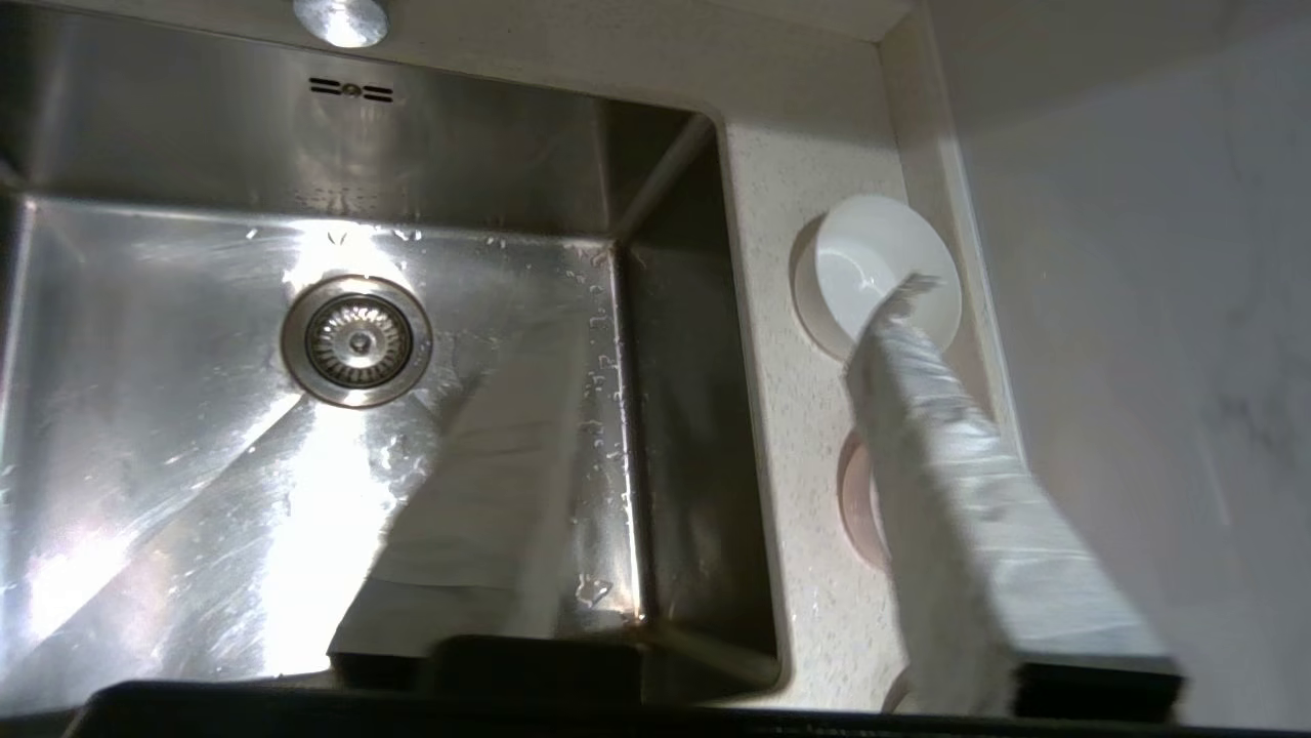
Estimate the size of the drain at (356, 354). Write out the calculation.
Real size ≈ 10.9 cm
Endpoints: (356, 277), (356, 406)
Size in pixels = 406 - 277 = 129 px
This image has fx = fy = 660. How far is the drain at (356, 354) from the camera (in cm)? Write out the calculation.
Distance from the camera = focal length · real size / size in pixels = 660 · 10.9 / 129 = 55.8 cm
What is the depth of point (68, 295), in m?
0.481
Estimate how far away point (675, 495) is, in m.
0.534
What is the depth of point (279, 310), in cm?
53.2
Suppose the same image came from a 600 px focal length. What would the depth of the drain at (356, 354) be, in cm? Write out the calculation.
Distance from the camera = focal length · real size / size in pixels = 600 · 10.9 / 129 = 50.7 cm
